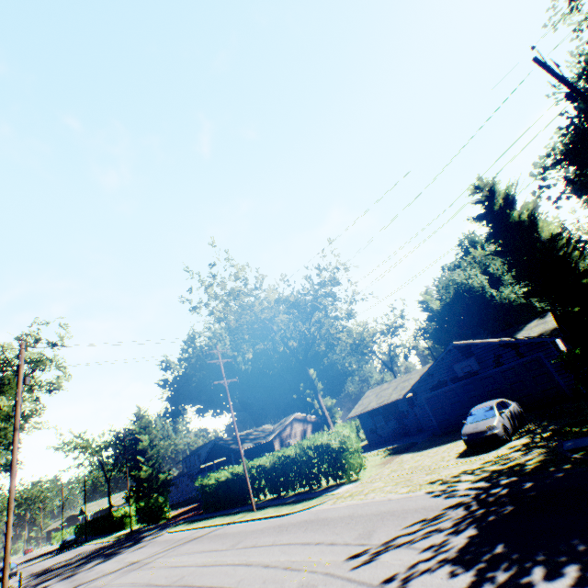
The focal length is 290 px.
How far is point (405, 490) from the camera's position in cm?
1210

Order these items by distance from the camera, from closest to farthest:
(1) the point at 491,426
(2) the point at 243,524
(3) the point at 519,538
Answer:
(3) the point at 519,538, (1) the point at 491,426, (2) the point at 243,524

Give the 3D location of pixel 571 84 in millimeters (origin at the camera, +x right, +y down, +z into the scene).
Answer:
(9099, -6843, 9625)

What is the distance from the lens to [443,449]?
17219 millimetres

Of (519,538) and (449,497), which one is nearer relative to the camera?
(519,538)

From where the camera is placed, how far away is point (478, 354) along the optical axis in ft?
71.1

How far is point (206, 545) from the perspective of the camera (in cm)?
1583

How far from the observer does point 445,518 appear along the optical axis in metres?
8.30

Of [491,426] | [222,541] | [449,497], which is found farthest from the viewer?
[222,541]

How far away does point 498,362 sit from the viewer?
68.1 feet

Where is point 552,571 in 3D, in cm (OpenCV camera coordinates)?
(433, 464, 493)

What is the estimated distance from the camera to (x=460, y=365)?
870 inches

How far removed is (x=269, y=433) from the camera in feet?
136

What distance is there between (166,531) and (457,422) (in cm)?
2661

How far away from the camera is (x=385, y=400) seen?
3128cm

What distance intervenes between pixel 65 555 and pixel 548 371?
197 feet

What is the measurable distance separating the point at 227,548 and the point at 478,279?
55173mm

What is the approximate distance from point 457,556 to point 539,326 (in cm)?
2551

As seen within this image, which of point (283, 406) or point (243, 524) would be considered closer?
point (243, 524)

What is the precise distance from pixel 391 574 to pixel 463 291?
181ft

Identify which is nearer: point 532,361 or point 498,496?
point 498,496

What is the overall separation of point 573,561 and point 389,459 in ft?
56.3

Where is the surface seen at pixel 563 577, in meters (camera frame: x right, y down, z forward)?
(4.31, 4.53, 4.70)
